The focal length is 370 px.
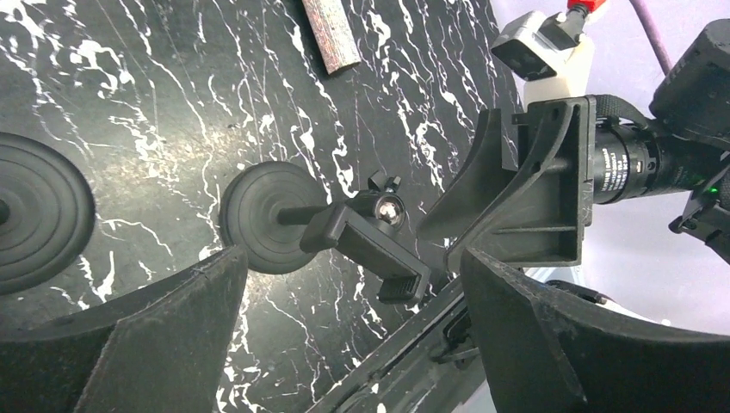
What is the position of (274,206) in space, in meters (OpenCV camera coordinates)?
(-0.081, -0.004, 0.360)

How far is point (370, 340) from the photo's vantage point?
440 millimetres

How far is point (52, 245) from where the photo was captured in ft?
0.864

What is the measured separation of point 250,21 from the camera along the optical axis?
14.67 inches

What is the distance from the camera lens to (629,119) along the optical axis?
0.244 meters

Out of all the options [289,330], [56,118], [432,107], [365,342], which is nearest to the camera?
[56,118]

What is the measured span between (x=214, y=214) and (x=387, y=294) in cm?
19.7

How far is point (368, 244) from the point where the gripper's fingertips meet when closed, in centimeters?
5.9

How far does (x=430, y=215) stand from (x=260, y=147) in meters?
0.184

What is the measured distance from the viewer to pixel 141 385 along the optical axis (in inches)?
3.03

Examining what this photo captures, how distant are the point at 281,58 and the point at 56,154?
22.0 centimetres

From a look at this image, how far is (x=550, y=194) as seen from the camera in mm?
224

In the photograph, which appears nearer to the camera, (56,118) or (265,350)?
(56,118)

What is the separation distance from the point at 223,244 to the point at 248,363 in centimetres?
11.7

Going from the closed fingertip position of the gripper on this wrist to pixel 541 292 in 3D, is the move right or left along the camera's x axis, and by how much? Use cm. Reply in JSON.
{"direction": "right", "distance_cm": 4.8}

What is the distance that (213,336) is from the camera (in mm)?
114

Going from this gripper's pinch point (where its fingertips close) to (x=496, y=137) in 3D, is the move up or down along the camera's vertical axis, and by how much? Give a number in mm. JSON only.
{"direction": "up", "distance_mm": 74}

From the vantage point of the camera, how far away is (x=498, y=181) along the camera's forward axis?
0.283 metres

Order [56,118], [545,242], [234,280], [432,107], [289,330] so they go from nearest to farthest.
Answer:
[234,280]
[545,242]
[56,118]
[289,330]
[432,107]

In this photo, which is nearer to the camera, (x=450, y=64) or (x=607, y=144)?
(x=607, y=144)

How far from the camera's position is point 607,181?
24.4cm

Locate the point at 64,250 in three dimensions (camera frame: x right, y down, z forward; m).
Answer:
(-0.213, 0.029, 0.268)

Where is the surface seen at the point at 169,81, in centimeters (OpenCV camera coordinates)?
(-16.7, -11.4, 32.7)

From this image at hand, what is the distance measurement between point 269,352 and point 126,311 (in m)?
0.313

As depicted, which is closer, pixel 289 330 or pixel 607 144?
pixel 607 144

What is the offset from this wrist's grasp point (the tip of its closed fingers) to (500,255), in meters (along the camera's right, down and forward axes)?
(0.093, 0.012, 0.089)

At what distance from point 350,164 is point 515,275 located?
33.9cm
